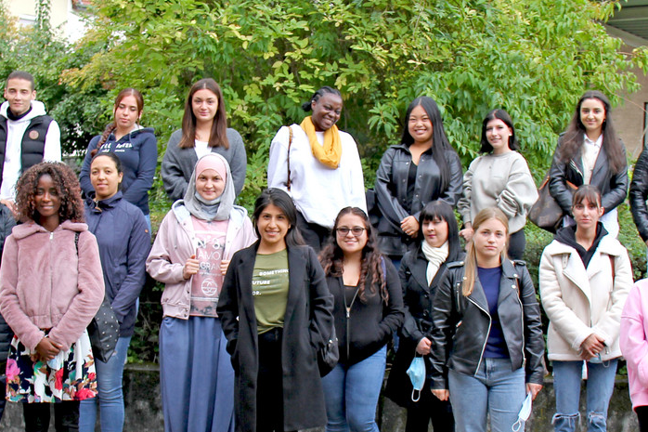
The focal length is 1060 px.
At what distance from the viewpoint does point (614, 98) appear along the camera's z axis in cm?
966

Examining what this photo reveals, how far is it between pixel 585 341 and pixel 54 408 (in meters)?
3.04

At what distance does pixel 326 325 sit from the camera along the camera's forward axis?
571cm

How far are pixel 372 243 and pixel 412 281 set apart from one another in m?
0.36

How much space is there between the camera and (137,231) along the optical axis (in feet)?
20.8

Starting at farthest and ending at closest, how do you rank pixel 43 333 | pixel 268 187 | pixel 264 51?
pixel 264 51, pixel 268 187, pixel 43 333

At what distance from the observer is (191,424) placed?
19.9 feet

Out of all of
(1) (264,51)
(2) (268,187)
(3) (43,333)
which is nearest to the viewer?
(3) (43,333)

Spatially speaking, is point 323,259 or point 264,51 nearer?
point 323,259

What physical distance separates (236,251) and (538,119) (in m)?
3.69

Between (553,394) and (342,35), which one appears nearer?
(553,394)

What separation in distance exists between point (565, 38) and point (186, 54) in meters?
3.27

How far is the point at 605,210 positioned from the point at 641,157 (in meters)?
0.67

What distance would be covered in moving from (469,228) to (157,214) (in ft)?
9.31

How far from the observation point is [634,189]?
7.16 m

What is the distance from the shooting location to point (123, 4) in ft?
26.6

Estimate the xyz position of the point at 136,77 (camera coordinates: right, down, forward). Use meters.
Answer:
(-1.54, -1.13, 8.75)

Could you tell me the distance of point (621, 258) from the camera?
623 centimetres

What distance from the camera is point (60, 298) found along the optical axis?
5.52 metres

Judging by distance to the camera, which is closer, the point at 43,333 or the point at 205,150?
the point at 43,333

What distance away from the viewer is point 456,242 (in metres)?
6.20

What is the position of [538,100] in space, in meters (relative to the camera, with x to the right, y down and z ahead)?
(1.71, -0.91, 8.50)

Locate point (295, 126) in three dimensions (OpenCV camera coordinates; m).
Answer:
(-0.18, -0.57, 6.86)
